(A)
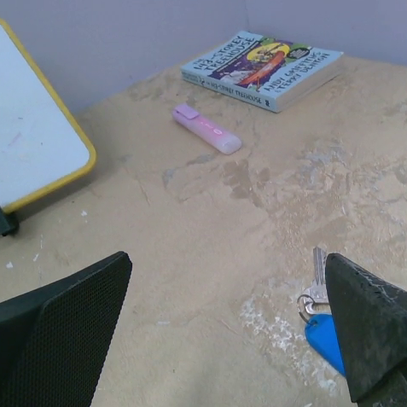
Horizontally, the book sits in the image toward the right.
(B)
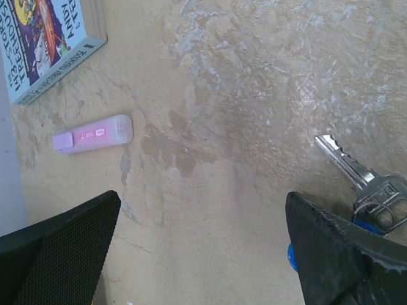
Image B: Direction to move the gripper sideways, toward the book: left.
